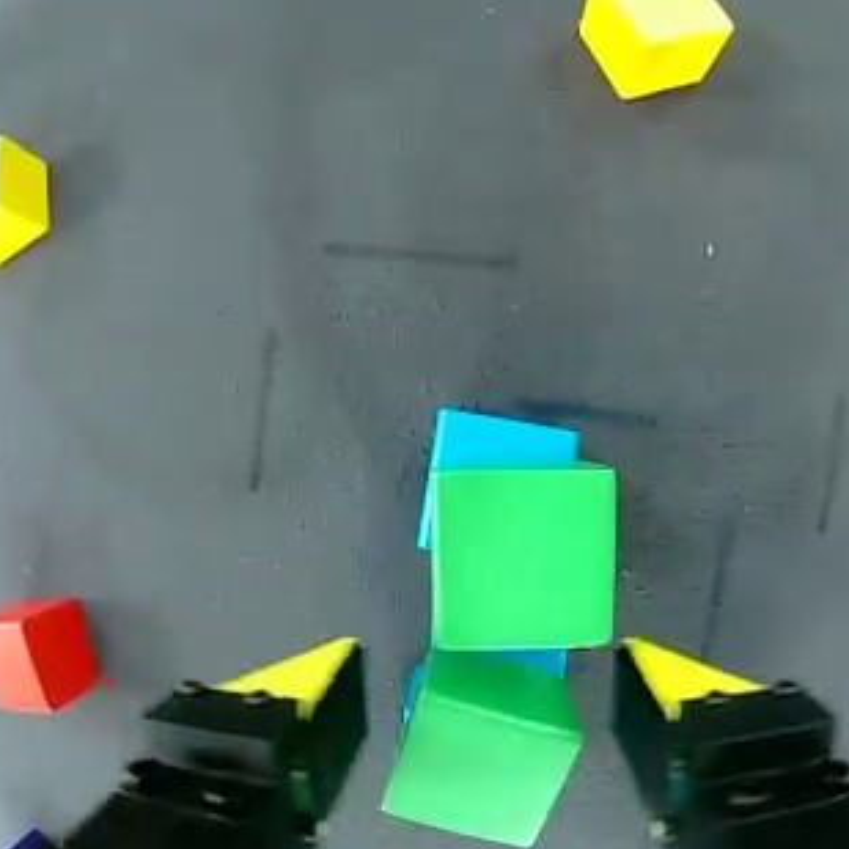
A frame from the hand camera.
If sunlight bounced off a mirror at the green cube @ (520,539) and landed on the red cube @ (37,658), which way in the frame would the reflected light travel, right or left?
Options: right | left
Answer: left
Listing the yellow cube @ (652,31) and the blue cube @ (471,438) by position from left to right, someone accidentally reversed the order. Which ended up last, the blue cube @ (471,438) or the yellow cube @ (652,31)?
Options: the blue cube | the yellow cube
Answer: the blue cube
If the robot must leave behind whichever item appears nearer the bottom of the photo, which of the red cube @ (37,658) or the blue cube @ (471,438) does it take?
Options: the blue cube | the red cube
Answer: the blue cube
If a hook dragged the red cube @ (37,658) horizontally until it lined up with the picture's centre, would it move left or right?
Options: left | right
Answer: right
